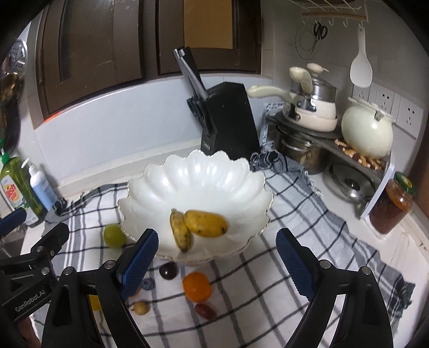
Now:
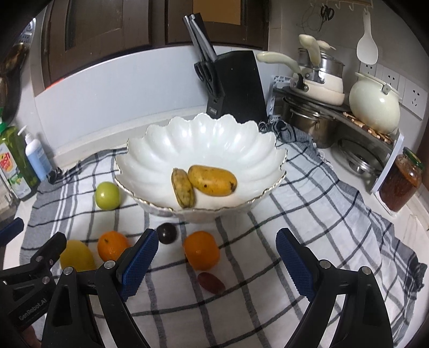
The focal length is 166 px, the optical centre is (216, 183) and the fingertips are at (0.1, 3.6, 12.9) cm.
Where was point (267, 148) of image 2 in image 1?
[256, 187]
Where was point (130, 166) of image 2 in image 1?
[132, 209]
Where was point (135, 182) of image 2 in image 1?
[138, 226]
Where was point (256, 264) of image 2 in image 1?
[243, 295]
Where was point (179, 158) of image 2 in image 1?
[177, 197]
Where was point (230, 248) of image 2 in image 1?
[221, 283]
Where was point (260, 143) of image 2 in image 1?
[250, 182]
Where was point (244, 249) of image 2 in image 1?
[234, 283]
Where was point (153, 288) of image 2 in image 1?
[159, 314]
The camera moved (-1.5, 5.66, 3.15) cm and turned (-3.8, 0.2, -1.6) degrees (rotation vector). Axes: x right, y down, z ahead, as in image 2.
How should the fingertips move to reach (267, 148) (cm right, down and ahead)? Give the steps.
Same point in image 1: (256, 187)
Lens distortion: too large to triangulate
Depth ≈ 29.9 cm
Right of the camera ≈ 9.5 cm
Down from the camera ≈ -6.8 cm
Offset = (right, down, depth) - fingertips = (9.5, -6.8, 29.9) - (0.1, 3.6, 12.9) = (9.4, -10.4, 17.0) cm
Would closing now pinch that exact spot? no
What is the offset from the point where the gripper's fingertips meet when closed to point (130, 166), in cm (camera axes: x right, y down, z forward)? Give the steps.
Same point in image 1: (132, 209)
Lens distortion: too large to triangulate
Depth ≈ 26.0 cm
Right of the camera ≈ -15.1 cm
Down from the camera ≈ -3.1 cm
Offset = (right, down, depth) - fingertips = (-15.1, -3.1, 26.0) - (0.1, 3.6, 12.9) = (-15.2, -6.7, 13.1) cm
Would closing now pinch that exact spot? no
